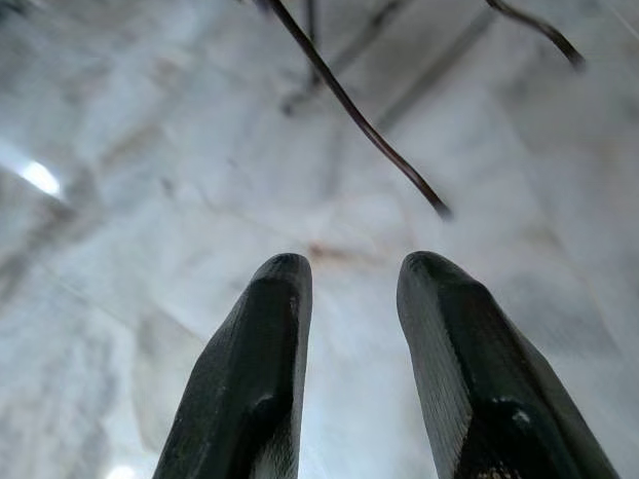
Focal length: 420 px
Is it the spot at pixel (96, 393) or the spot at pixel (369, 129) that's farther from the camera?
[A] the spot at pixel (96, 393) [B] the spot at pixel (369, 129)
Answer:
[A] the spot at pixel (96, 393)
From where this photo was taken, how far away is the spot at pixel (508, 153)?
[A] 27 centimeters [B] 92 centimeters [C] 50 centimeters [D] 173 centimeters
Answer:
[B] 92 centimeters
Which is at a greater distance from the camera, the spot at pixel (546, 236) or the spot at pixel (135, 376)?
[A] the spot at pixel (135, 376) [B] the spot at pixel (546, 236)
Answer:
[A] the spot at pixel (135, 376)
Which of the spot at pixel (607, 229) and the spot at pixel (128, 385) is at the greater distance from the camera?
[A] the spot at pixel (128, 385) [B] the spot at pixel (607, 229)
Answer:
[A] the spot at pixel (128, 385)
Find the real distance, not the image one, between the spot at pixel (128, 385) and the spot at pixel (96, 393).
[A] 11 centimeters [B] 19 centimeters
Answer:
[A] 11 centimeters
